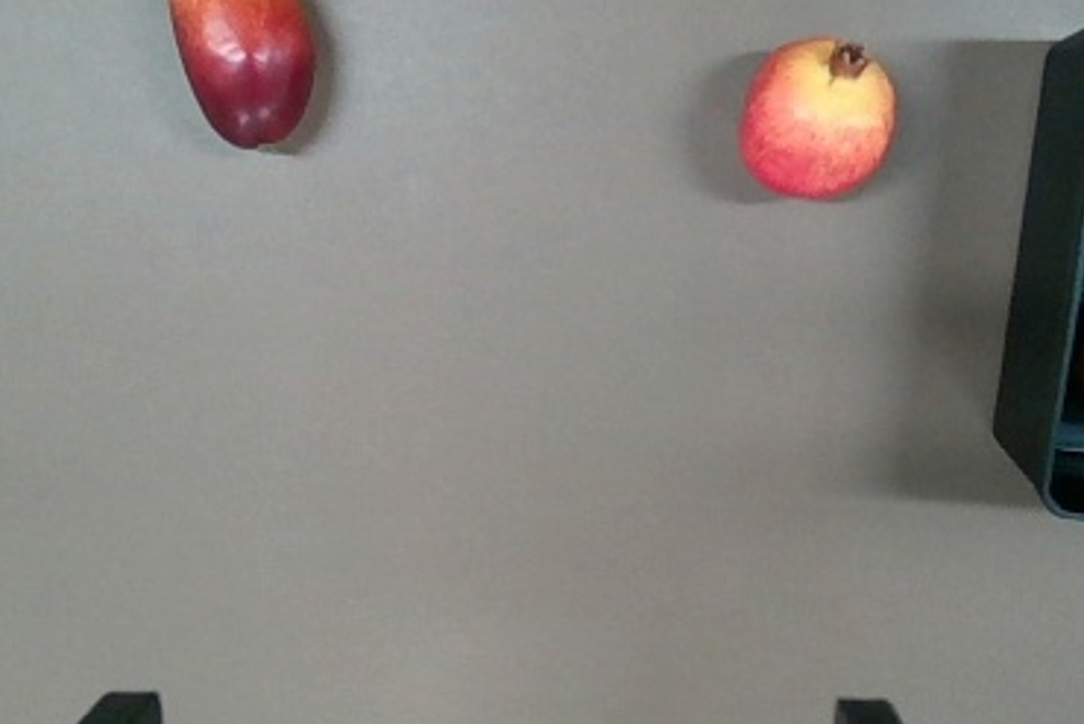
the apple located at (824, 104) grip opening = 7.3 cm
